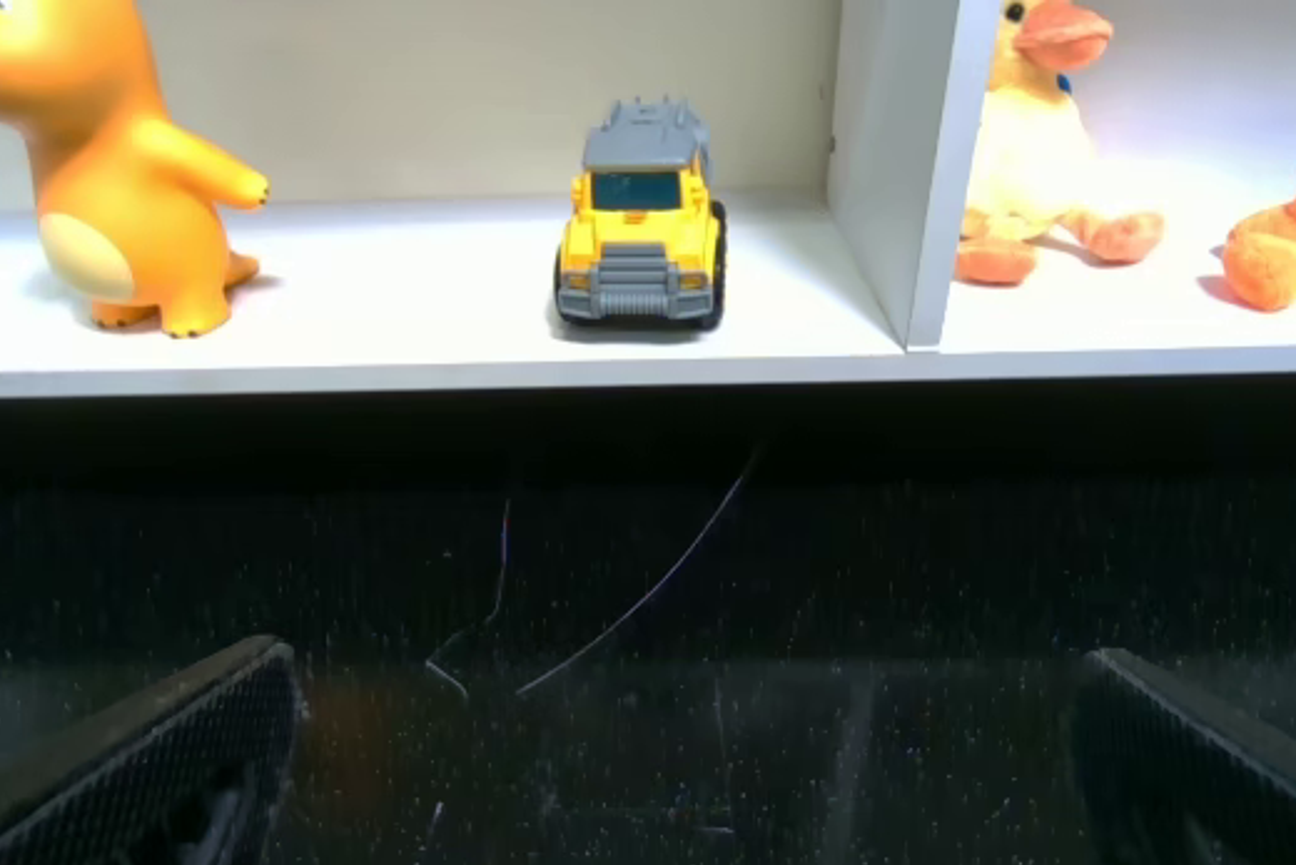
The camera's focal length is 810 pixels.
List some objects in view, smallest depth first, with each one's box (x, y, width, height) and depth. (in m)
yellow toy truck: [553, 100, 175, 232]; 0.284 m
yellow plush duck: [957, 0, 207, 287]; 0.328 m

